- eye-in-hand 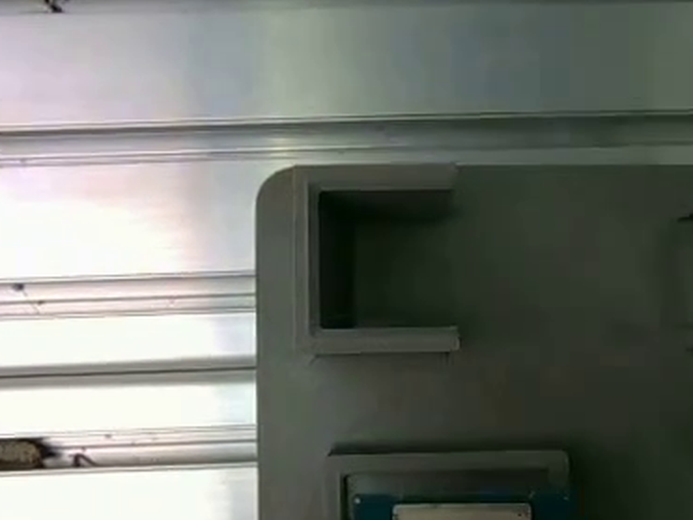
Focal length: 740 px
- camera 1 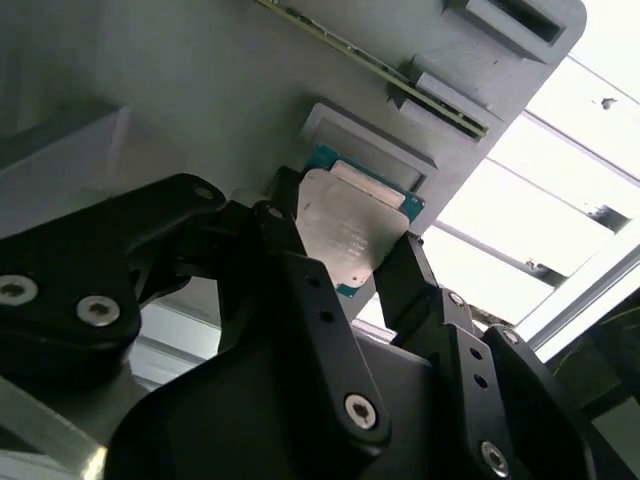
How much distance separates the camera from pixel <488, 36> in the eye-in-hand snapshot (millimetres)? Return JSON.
{"estimate_mm": 199}
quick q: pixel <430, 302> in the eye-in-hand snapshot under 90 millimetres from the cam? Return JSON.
{"estimate": false}
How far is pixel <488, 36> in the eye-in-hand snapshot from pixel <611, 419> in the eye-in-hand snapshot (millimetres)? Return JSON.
{"estimate_mm": 106}
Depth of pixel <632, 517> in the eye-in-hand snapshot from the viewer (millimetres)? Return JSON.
{"estimate_mm": 177}
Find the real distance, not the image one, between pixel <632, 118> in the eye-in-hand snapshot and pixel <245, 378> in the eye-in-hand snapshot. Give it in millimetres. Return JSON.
{"estimate_mm": 123}
